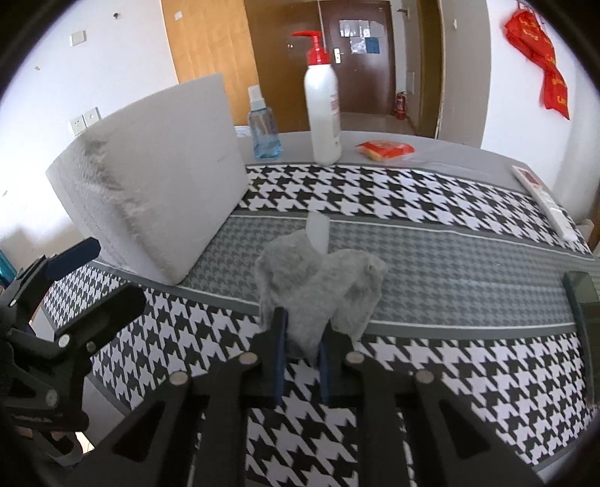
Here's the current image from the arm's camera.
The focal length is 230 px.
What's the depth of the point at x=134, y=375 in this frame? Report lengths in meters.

0.129 meters

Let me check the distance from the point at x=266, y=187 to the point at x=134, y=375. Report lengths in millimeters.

251 millimeters

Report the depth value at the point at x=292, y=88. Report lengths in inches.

58.0 inches

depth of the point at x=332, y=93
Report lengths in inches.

9.0 inches

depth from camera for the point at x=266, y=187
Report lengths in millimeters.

278 millimeters

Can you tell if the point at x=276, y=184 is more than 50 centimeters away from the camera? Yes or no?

no

